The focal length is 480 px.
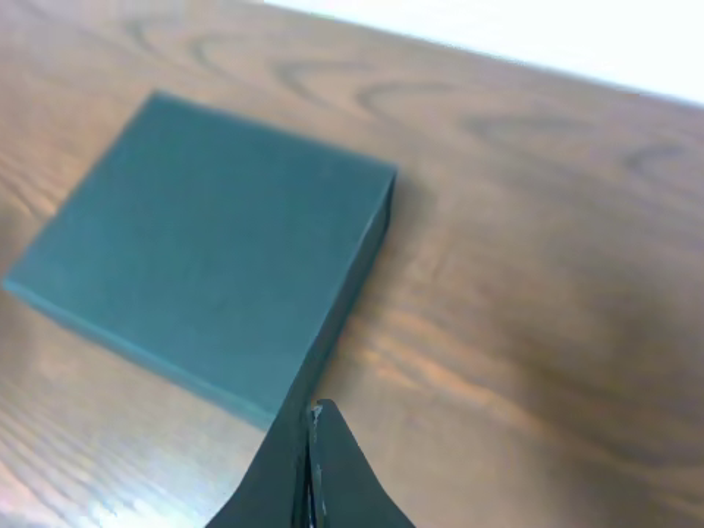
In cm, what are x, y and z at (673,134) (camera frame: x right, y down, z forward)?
(28.3, -11.5, 44.5)

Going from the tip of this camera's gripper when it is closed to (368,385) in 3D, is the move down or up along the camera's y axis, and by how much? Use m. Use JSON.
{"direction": "down", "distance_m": 0.051}

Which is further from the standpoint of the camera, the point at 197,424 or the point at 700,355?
the point at 700,355

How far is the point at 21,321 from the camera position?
1.164 feet

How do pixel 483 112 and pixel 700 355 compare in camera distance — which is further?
pixel 483 112

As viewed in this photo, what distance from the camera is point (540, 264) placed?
1.264ft

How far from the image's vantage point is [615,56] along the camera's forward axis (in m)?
0.452

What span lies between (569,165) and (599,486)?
10.08 inches

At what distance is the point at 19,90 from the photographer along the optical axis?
47.5 cm

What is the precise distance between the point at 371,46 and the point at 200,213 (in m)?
0.300

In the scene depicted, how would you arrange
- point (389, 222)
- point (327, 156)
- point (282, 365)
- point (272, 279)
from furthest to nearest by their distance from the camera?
point (389, 222) → point (327, 156) → point (272, 279) → point (282, 365)

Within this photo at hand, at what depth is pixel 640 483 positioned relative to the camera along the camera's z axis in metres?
0.316

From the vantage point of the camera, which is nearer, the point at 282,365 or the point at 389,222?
the point at 282,365

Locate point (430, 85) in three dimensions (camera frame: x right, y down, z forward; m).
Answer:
(0.076, -0.175, 0.473)

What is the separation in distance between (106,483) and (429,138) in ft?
1.242

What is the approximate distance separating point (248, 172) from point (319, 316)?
117 mm

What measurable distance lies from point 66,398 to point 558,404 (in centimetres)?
34.8

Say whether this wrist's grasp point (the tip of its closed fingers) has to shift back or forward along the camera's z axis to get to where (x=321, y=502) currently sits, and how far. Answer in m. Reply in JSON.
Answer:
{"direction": "back", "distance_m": 0.034}

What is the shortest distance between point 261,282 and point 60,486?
200 mm

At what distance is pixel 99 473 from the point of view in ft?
1.012

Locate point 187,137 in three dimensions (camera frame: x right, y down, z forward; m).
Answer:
(-0.122, -0.093, 0.339)

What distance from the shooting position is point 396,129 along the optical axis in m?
0.448

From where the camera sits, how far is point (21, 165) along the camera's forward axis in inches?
16.85

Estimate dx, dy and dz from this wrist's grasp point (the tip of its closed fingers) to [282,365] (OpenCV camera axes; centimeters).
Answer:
(-3.0, 2.2, 16.9)

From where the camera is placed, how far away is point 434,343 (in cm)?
35.4

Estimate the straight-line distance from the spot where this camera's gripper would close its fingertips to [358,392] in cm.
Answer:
25.0

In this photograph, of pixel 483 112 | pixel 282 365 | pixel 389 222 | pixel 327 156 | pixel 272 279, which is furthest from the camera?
pixel 483 112
